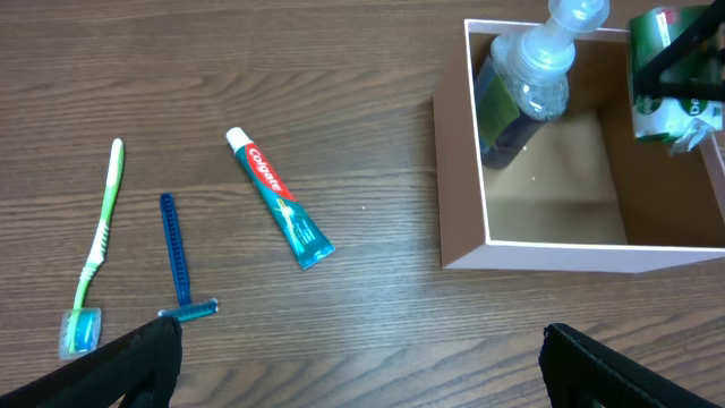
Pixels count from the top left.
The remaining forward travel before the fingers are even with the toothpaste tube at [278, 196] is 222 millimeters.
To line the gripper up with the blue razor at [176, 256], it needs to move 159 millimeters left.
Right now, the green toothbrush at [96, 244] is 312 millimeters from the gripper tips.
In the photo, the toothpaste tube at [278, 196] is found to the left of the gripper.
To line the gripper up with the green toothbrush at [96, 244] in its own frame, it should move 227 millimeters left and 94 millimeters down.
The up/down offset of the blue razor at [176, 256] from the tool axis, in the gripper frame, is 104 millimeters down.
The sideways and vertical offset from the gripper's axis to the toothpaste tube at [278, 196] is 75 millimeters left and 63 millimeters down.
